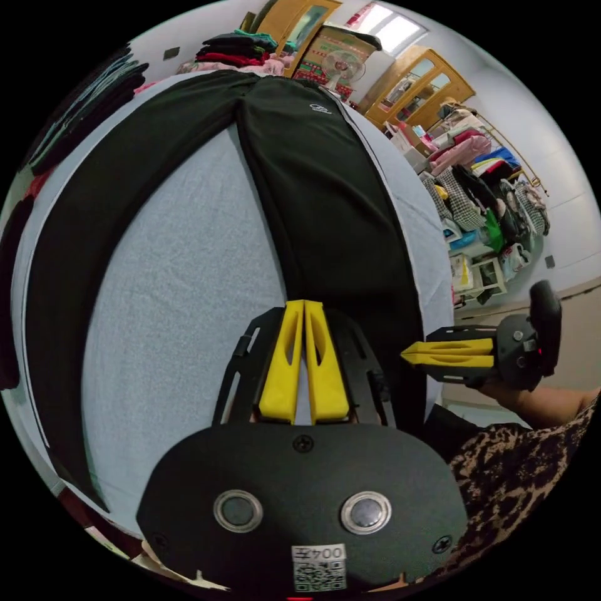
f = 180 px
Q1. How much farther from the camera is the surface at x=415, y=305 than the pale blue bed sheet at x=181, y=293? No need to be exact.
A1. ~102 millimeters

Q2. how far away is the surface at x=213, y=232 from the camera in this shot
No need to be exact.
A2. ~187 millimeters

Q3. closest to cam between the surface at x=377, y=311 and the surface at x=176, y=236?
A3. The surface at x=176, y=236

